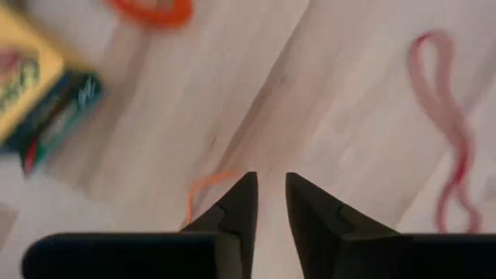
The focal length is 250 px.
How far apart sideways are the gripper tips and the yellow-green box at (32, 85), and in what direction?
For the yellow-green box at (32, 85): 11.7 centimetres to the left.
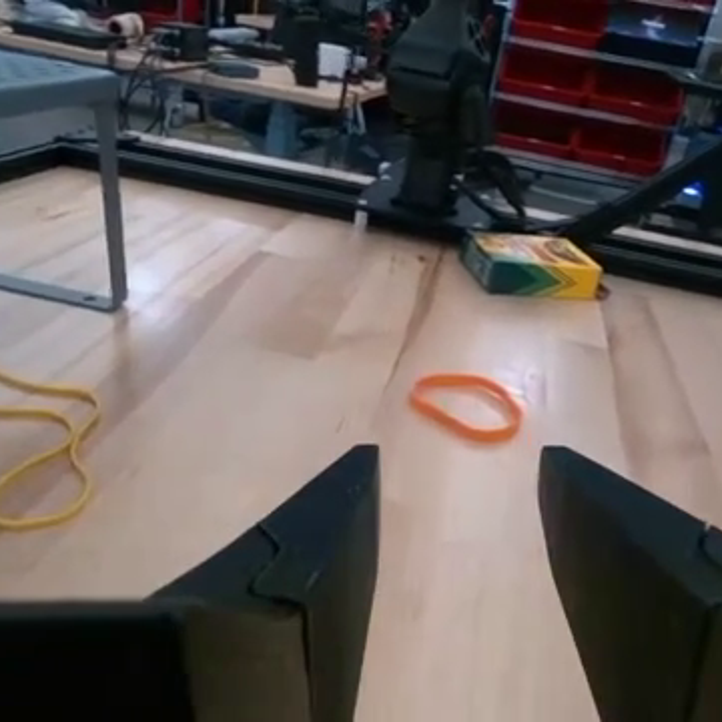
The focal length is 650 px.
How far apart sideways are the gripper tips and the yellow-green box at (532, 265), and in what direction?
For the yellow-green box at (532, 265): 8.9 centimetres to the right.
